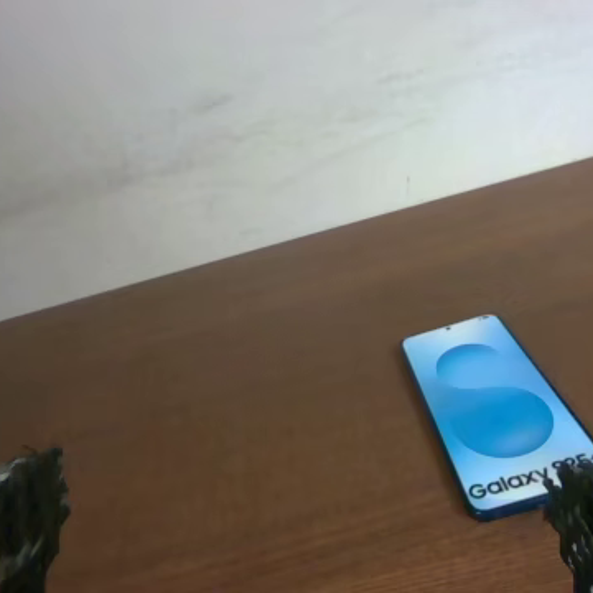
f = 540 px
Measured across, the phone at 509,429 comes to 7.5 cm.
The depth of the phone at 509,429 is 30.4 cm.
